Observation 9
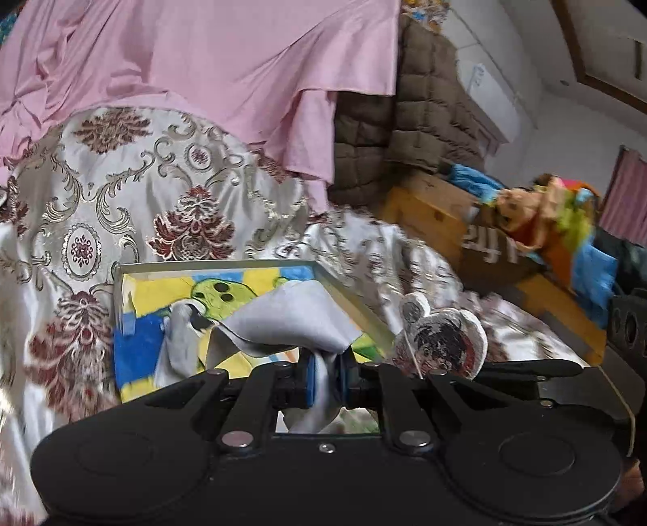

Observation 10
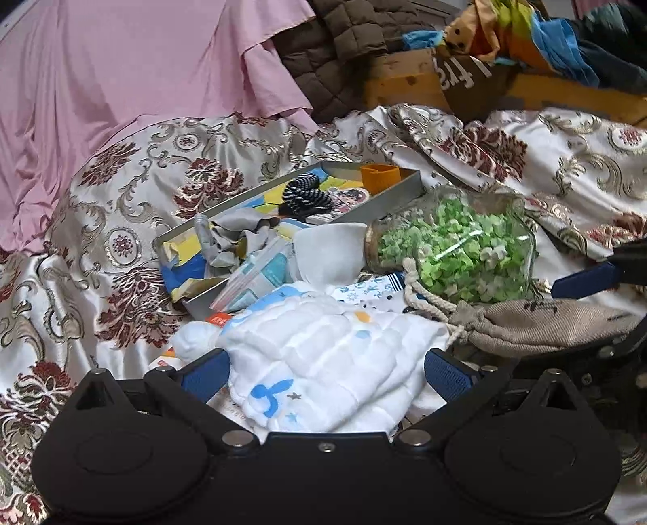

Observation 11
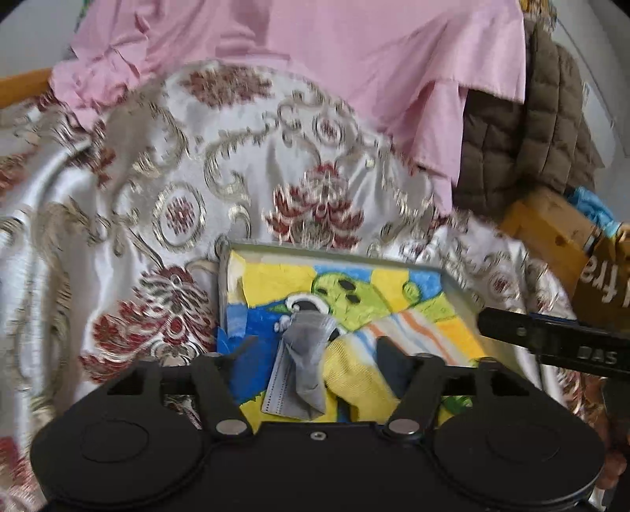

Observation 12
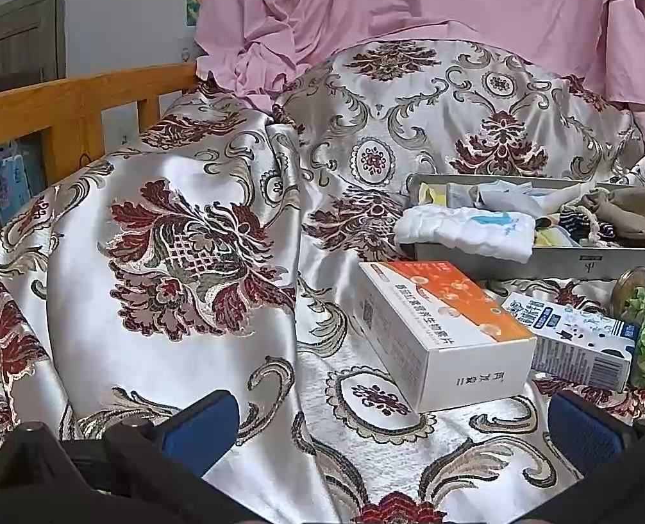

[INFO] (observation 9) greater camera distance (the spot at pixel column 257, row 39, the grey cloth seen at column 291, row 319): spot at pixel column 257, row 39
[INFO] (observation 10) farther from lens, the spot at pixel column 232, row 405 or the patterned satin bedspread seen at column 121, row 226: patterned satin bedspread seen at column 121, row 226
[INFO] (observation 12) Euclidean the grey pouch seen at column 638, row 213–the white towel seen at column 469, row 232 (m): 0.219
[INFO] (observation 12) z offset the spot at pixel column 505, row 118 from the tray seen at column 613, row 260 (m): 0.308
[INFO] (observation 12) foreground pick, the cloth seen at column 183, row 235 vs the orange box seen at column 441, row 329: orange box
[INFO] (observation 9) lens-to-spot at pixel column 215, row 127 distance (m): 0.581
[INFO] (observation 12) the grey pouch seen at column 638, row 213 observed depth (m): 0.426
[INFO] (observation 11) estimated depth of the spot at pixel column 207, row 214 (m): 0.325
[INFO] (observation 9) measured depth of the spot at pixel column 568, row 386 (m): 0.132
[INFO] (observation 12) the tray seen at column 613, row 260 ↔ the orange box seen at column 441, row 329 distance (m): 0.238
